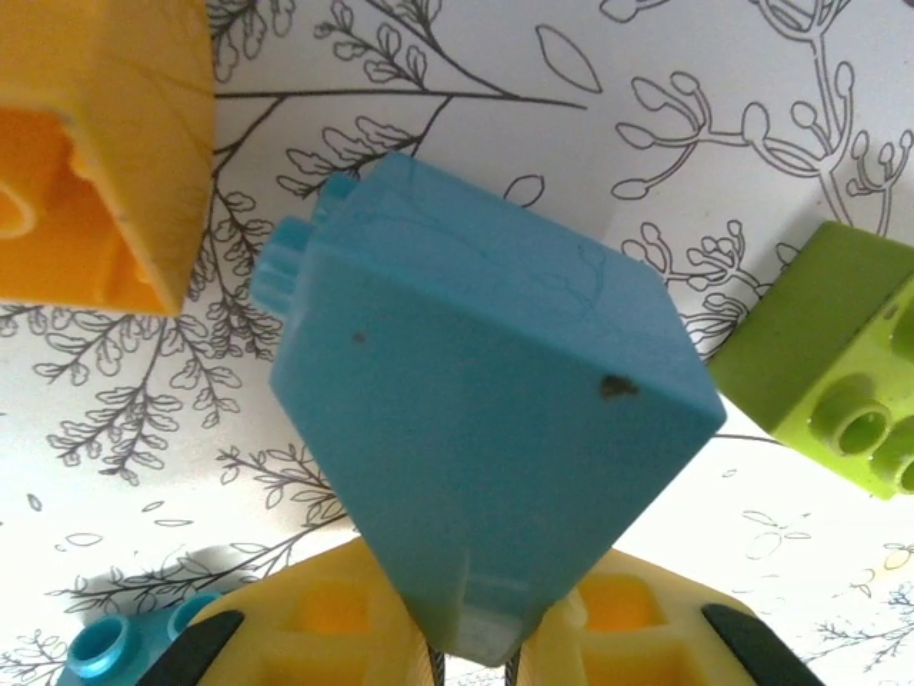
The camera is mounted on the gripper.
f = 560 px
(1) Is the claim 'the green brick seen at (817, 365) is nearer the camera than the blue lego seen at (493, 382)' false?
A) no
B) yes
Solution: B
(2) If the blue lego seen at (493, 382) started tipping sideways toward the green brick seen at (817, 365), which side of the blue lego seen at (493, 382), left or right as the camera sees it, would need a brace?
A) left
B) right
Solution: B
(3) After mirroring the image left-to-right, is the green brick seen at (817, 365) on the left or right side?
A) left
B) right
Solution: A
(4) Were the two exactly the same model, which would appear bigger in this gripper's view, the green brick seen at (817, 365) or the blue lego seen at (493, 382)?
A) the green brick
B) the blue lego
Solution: B
